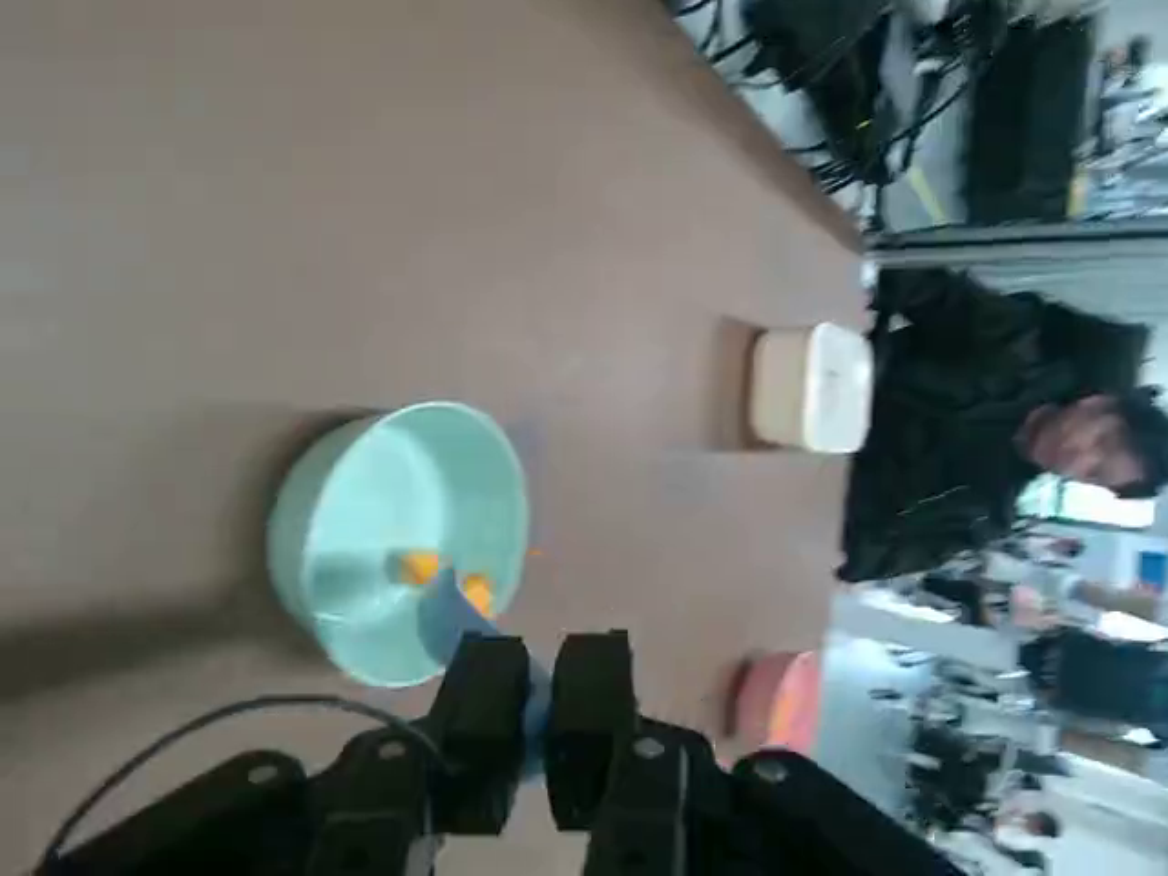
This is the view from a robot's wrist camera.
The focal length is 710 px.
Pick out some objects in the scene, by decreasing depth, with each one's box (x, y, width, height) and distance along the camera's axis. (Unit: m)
- white plastic container: [750, 323, 124, 131]; 0.623 m
- mint green bowl: [266, 402, 263, 286]; 0.345 m
- orange piece: [398, 551, 45, 35]; 0.335 m

